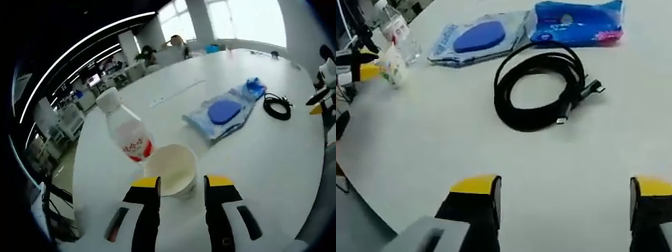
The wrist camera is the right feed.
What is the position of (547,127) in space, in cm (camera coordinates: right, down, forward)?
(4.2, 0.2, 18.8)

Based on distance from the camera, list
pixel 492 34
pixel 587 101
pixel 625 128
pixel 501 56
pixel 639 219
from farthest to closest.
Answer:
pixel 492 34
pixel 501 56
pixel 587 101
pixel 625 128
pixel 639 219

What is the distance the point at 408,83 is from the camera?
384 millimetres

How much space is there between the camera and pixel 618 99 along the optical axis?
16.7 cm

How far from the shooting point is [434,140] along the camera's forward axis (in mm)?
254

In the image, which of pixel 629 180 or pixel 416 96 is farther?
pixel 416 96

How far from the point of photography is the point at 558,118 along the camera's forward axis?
172 millimetres

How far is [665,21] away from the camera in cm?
18.1

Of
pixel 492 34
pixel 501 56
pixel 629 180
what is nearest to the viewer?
pixel 629 180

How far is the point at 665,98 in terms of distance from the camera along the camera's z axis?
14.2 centimetres

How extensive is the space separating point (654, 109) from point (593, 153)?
7.3 centimetres

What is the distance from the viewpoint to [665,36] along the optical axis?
6.76 inches

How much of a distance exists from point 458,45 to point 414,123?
0.528 ft

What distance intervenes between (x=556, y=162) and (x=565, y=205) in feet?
0.130

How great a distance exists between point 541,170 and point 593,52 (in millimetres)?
155

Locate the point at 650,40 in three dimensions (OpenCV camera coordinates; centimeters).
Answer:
(18.1, -10.5, 18.0)

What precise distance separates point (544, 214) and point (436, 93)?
0.245 metres

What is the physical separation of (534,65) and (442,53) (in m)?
0.213

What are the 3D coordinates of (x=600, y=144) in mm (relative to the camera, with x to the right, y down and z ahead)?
(82, 18, 155)

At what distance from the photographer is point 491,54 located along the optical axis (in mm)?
287

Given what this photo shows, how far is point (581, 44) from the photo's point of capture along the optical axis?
225 millimetres

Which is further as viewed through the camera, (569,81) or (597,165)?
(569,81)

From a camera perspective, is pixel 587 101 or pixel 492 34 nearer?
pixel 587 101
